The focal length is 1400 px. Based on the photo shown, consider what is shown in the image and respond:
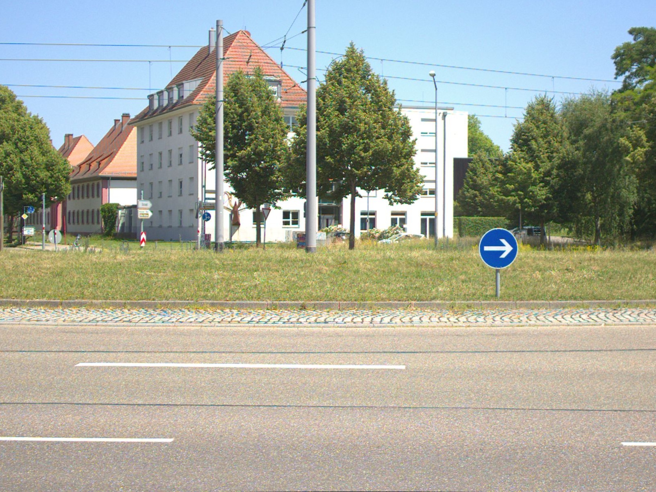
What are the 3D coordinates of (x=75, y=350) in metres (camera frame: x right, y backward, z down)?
(-2.65, -14.81, 1.10)

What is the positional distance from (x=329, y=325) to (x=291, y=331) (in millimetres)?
1017

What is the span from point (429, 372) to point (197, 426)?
3610mm

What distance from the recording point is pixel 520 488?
25.3ft

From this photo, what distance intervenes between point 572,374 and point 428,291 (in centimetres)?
823

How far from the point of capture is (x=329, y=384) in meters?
12.1

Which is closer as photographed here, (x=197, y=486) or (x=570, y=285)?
(x=197, y=486)

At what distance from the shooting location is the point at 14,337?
53.0 feet

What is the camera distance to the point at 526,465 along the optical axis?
333 inches

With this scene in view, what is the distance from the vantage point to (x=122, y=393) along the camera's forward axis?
11.6 m

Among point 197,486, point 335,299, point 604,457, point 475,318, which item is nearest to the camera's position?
point 197,486

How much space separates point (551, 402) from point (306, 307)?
8.80m

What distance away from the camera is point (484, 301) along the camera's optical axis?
20.4 m

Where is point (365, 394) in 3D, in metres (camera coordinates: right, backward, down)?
(0.31, -11.46, 1.20)

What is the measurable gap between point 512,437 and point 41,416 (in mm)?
3424

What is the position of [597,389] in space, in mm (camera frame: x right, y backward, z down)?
(2272, -11835, 1202)

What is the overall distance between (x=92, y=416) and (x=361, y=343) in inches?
221

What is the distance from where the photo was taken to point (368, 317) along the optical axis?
18.3 meters

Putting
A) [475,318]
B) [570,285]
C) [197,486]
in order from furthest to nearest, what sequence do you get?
[570,285] → [475,318] → [197,486]

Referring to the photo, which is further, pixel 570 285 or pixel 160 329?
pixel 570 285

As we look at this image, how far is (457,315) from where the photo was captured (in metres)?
18.6

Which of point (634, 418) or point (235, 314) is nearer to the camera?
point (634, 418)

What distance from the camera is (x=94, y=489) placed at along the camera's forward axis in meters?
7.75
